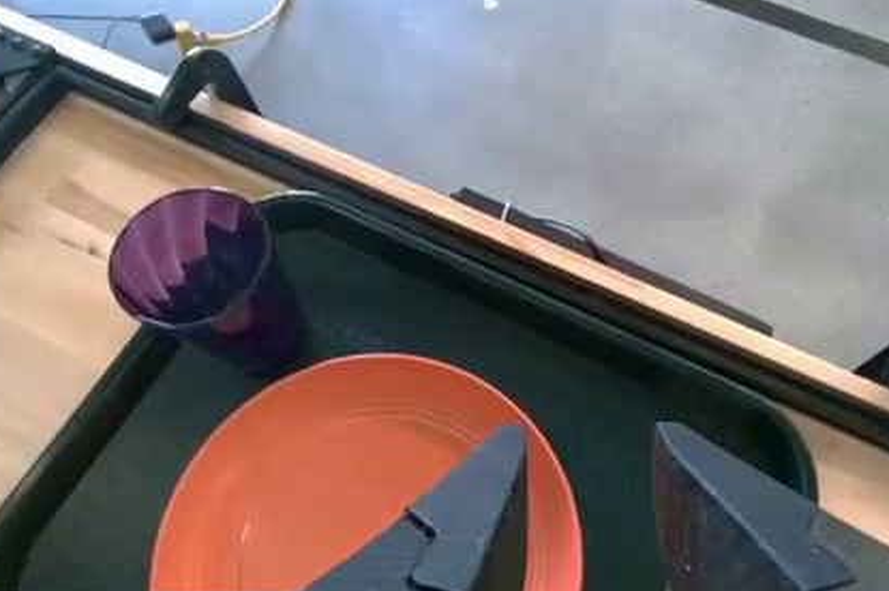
To keep a napkin apart from the cup, which side of the photo, right or left, should it be placed on?
=> right
From the camera's view, to which side is the cup displaced from the gripper, left or right?
=> left
